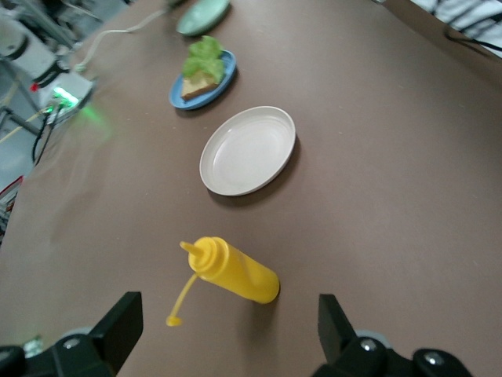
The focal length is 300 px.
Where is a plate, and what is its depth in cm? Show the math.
Location: (248, 151)
Edge pixels: (209, 189), (285, 113)
Size in pixels = √((285 − 209)² + (189 − 113)²) = 107 px
Physical size ≈ 19.6 cm
Distance = focal length × physical size ÷ size in pixels = 300 × 19.6 ÷ 107 = 55.0 cm
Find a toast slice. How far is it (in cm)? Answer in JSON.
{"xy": [201, 82], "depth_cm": 75.9}
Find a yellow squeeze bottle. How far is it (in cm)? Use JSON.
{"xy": [216, 262], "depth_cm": 30.3}
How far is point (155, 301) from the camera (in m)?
0.505
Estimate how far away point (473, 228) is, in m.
0.343
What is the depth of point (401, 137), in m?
0.447
